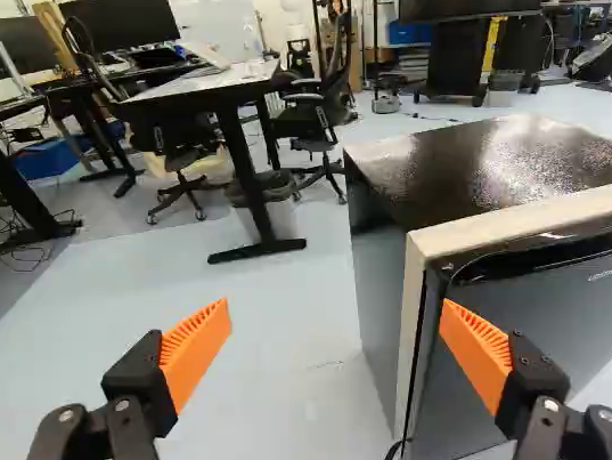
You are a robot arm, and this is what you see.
(1) How far back from the lens is the surface at [29, 364], in feet?
Solution: That's 4ft.
(2) So how far away from us is the surface at [43, 305] in this picture, in feet?
Solution: I'd estimate 5ft.
(3) I want to know how far the pale strip at [554, 218] is from the camera. Give it in feet.
Solution: 1ft.
